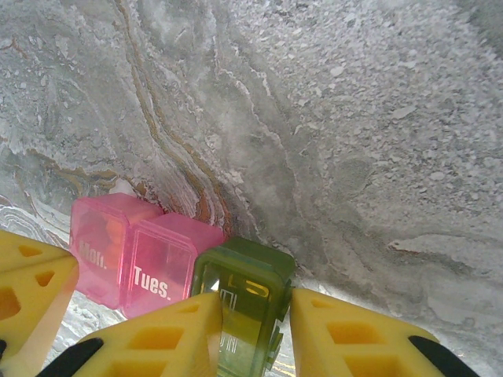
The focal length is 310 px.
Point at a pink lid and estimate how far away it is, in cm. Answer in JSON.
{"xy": [102, 219], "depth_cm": 11.1}
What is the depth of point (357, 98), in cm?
9.2
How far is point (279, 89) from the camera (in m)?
0.101
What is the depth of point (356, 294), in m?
0.101
